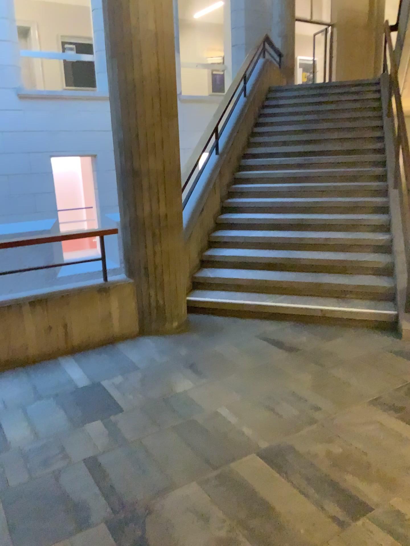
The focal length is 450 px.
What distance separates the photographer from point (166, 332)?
3.96m

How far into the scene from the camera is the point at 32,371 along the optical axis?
3318mm

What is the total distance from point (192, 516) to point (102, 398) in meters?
1.15

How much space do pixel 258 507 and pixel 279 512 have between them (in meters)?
0.09

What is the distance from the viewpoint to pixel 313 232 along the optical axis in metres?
4.99

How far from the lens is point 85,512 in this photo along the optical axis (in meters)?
1.99

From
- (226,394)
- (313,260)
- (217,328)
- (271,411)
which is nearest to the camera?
(271,411)

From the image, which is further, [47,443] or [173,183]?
[173,183]

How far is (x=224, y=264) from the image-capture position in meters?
4.85

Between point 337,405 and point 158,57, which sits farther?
point 158,57

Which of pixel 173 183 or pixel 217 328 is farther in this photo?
pixel 217 328

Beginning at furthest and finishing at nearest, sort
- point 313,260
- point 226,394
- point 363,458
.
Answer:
1. point 313,260
2. point 226,394
3. point 363,458

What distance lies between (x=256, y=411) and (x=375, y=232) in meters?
2.77

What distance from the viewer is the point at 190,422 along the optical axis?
2.63 metres

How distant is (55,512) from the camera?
2.00m

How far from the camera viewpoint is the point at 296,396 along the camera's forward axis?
9.44ft

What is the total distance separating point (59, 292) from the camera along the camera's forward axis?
3551 mm

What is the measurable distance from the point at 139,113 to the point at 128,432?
2.31 metres

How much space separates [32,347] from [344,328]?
101 inches

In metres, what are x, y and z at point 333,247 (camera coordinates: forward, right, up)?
(4.75, 1.35, 0.20)

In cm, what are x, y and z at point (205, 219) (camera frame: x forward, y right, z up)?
(497, 1, 52)

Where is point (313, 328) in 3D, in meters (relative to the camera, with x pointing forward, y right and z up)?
(3.97, 0.96, -0.54)

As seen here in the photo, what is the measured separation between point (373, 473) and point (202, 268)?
118 inches
